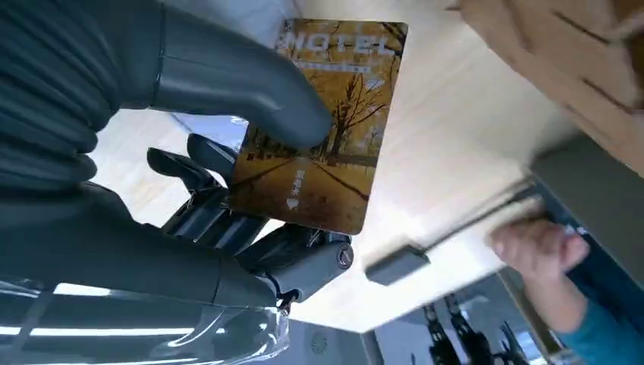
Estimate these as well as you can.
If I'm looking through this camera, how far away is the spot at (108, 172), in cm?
19.0cm.

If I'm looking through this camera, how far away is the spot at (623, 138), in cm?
11.1cm.

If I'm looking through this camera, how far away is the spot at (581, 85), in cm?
11.4cm.

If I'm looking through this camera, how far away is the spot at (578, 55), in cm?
10.4cm.

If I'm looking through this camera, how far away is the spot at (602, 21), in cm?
8.5cm.

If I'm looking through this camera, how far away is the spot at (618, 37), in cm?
8.5cm.

